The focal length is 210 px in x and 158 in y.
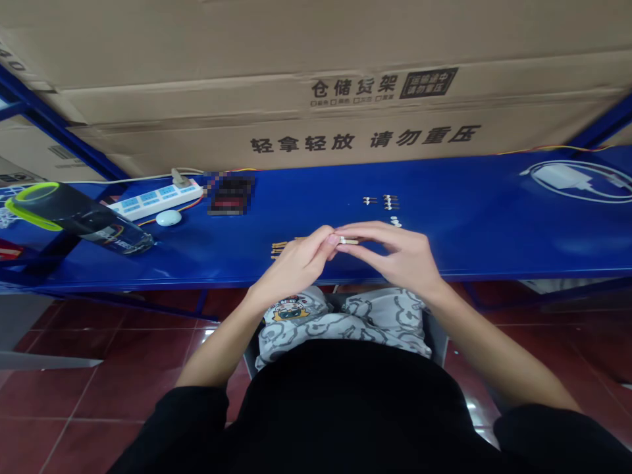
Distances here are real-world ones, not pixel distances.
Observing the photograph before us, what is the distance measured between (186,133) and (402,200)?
0.486 metres

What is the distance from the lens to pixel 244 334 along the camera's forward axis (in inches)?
10.40

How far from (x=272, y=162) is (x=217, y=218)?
9.34 inches

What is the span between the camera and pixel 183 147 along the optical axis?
45.5cm

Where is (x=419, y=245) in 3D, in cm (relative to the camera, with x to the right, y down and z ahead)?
(11.0, 1.3, 23.6)

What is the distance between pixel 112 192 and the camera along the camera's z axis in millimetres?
518

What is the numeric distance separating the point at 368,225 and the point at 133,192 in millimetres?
640

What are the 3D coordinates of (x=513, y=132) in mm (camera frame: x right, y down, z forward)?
(429, -302, 500)

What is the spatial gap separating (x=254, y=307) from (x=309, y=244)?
124mm

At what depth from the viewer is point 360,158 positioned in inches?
20.43

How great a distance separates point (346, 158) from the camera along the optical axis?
0.517 meters

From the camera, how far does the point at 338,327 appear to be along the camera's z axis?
1.598 ft

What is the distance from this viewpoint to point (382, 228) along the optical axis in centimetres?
24.8

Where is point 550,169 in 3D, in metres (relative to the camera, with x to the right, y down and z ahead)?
(0.474, -0.180, 0.472)

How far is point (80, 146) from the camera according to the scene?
0.420 m

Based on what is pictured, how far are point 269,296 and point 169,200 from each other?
1.260ft

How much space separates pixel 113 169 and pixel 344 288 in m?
0.947

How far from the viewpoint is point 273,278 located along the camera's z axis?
0.253 metres
